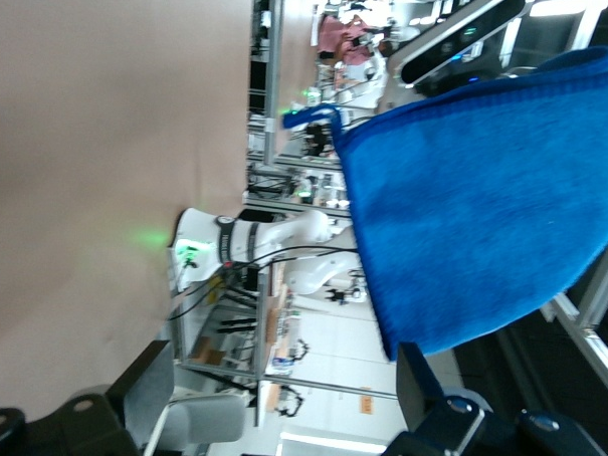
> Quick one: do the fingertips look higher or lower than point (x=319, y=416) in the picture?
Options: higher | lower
higher
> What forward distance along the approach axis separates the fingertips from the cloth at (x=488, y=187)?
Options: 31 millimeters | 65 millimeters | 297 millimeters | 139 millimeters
31 millimeters
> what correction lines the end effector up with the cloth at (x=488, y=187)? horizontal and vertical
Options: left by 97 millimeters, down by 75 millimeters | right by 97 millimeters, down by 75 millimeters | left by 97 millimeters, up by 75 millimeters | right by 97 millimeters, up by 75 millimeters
right by 97 millimeters, up by 75 millimeters
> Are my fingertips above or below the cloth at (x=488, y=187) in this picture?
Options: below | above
below
